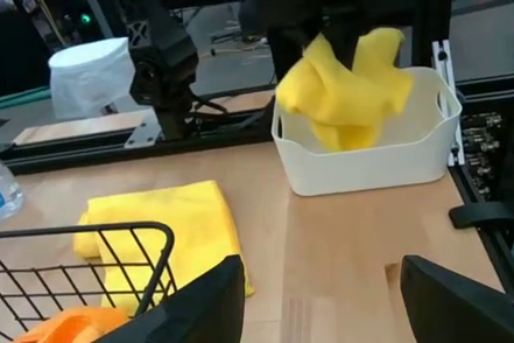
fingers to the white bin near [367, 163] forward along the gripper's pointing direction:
304 mm
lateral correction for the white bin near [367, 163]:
right
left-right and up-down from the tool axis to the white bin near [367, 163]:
right 74 mm, down 32 mm
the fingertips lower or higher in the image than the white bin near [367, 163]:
lower
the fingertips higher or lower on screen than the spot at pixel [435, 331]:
higher
